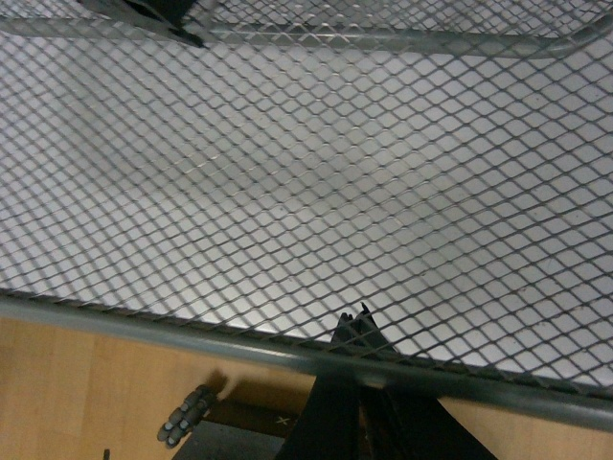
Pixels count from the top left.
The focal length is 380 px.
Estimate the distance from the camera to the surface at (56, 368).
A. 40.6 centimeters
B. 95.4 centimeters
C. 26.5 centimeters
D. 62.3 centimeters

B

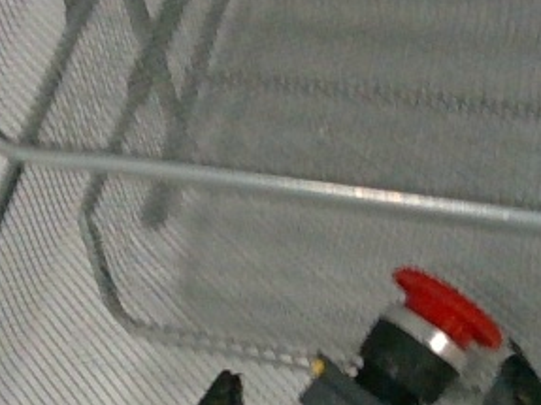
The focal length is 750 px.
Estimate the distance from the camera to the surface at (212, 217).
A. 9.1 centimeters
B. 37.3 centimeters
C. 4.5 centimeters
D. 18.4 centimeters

B

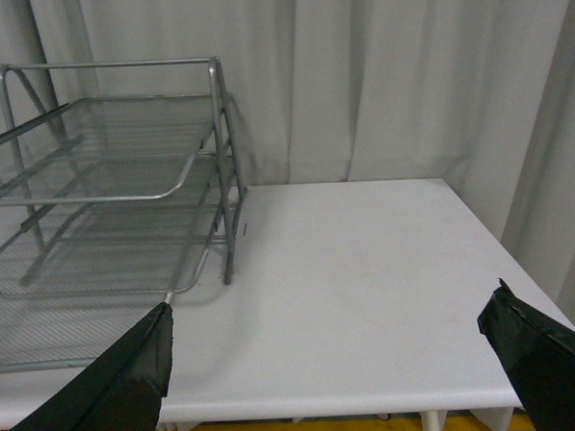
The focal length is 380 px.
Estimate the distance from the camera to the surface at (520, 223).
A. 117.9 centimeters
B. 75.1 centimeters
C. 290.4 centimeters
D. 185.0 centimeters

B

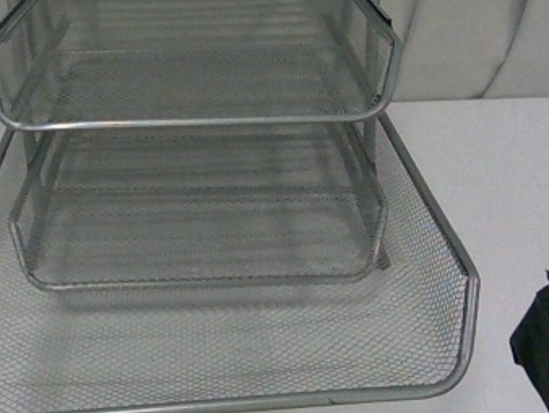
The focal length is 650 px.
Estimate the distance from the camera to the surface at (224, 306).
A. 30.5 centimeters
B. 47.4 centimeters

B

